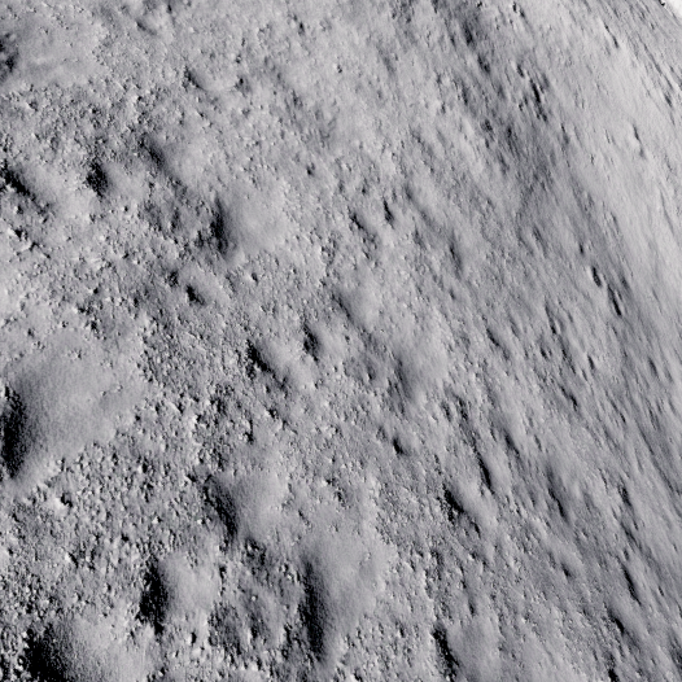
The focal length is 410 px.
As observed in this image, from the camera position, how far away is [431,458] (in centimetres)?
727

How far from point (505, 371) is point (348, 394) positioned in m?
4.35

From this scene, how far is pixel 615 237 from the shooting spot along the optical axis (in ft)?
52.0

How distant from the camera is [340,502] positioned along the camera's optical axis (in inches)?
237

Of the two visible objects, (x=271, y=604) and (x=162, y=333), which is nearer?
(x=271, y=604)

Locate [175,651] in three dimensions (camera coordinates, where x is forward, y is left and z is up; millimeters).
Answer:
(4279, 1780, -3337)

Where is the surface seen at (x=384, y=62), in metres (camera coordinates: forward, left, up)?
(11.85, -1.18, 7.72)

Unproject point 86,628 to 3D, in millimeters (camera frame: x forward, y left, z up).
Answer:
(3993, 2579, -2904)

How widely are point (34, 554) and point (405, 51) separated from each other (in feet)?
48.1

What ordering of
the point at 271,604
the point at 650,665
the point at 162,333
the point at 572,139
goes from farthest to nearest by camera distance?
the point at 572,139
the point at 650,665
the point at 162,333
the point at 271,604

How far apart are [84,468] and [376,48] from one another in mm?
12709

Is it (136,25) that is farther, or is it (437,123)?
(437,123)

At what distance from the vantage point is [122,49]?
7.49 metres

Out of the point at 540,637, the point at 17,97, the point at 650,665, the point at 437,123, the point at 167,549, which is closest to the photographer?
the point at 167,549

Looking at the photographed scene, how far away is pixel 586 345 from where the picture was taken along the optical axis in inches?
468

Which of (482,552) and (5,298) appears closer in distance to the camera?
(5,298)

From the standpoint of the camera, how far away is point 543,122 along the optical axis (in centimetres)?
1609

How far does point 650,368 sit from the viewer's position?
1336 centimetres

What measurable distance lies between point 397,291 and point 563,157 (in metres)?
11.6

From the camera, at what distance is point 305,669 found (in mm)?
4836

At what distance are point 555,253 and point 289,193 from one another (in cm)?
890

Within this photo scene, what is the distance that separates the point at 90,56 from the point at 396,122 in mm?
7051

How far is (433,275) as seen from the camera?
31.2 feet
